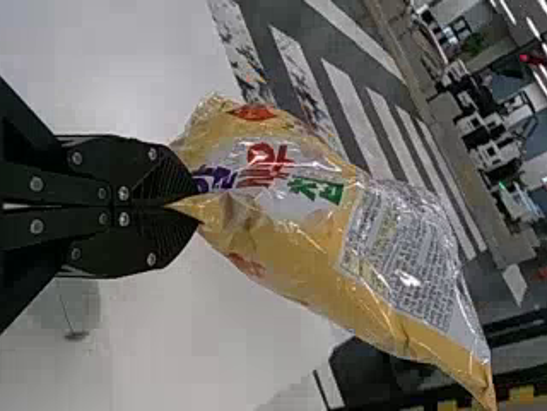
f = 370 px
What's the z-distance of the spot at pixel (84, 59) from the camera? The spot at pixel (84, 59) sits about 0.427m away.
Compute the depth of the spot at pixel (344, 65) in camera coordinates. 3.868m from the camera.
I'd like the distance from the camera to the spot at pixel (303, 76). Close to 2.900m.
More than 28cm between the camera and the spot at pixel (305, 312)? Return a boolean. True
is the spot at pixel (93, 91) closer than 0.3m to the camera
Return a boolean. False
